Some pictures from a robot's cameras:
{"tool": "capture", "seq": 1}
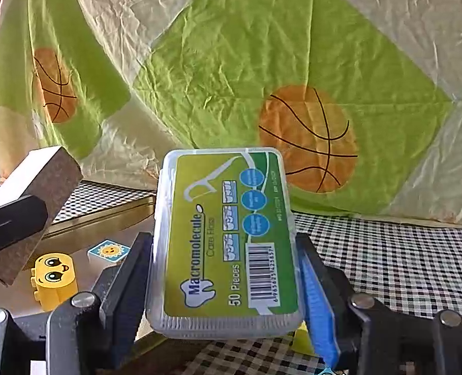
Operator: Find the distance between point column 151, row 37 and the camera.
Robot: 473 millimetres
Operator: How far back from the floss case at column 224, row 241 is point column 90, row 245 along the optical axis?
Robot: 241 millimetres
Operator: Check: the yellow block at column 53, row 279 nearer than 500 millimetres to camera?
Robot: Yes
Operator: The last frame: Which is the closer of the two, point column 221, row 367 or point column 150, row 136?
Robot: Point column 221, row 367
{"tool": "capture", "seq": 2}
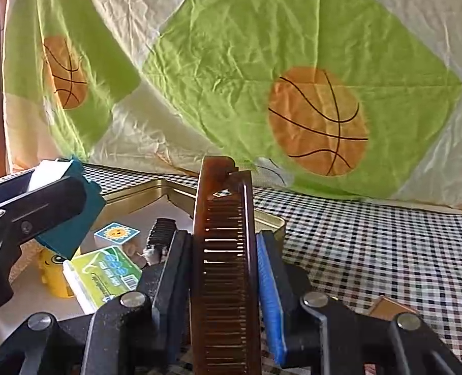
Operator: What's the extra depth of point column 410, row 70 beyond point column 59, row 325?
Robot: 303 millimetres
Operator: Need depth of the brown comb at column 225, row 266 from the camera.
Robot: 110 millimetres
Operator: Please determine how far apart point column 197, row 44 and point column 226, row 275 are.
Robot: 441 millimetres
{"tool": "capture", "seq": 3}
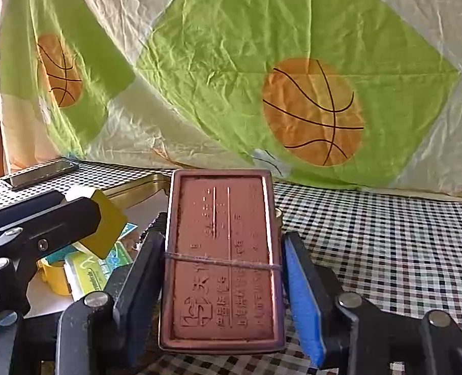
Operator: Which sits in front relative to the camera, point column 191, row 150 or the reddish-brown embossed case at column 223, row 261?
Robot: The reddish-brown embossed case at column 223, row 261
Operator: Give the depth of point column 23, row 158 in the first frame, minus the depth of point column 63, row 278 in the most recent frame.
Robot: 431 millimetres
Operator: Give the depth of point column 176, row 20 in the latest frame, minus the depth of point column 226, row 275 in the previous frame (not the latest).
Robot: 343 millimetres
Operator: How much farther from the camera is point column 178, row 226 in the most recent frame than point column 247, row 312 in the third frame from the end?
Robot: 25 millimetres
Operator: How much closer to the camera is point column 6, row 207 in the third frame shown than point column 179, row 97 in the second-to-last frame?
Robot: 383 millimetres
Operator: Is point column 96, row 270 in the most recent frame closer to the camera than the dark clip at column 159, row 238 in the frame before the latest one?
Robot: Yes
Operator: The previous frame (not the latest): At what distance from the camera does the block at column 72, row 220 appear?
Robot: 134 millimetres
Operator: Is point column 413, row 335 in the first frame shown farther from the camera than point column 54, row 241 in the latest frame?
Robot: No
